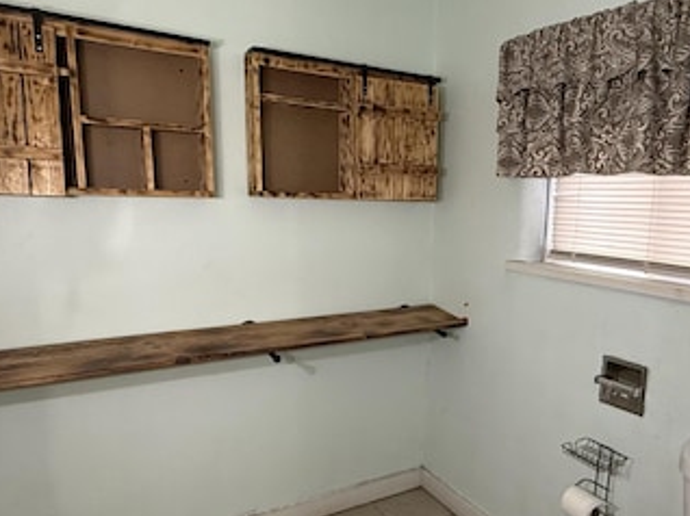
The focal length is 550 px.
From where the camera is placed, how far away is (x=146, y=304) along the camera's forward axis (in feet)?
6.95

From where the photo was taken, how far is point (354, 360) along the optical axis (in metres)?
2.47

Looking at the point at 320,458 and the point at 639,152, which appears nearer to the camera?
the point at 639,152

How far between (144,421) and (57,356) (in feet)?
1.37

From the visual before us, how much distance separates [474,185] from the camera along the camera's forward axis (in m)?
2.29

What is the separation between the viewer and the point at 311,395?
7.91ft

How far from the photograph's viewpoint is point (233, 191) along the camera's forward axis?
7.23 feet

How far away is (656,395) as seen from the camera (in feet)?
4.86

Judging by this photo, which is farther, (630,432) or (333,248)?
(333,248)

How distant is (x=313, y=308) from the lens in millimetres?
2385

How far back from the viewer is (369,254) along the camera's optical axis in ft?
8.12

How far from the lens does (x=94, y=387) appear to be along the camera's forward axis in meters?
2.07

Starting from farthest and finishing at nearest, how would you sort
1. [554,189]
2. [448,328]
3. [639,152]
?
[448,328], [554,189], [639,152]

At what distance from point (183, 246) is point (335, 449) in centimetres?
112

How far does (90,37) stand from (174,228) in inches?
25.3

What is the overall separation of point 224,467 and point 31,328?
0.87 meters

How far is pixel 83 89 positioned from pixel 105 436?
1.19 metres

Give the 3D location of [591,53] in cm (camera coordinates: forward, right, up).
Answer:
(161, 76, 62)

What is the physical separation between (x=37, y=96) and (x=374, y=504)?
2.09 meters

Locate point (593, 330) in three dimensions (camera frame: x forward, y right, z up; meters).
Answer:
(1.70, 0.84, -0.25)

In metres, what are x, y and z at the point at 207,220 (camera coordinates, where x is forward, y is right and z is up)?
(2.18, -0.48, 0.13)

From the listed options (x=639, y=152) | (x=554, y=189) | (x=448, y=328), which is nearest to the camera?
(x=639, y=152)

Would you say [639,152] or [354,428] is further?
[354,428]
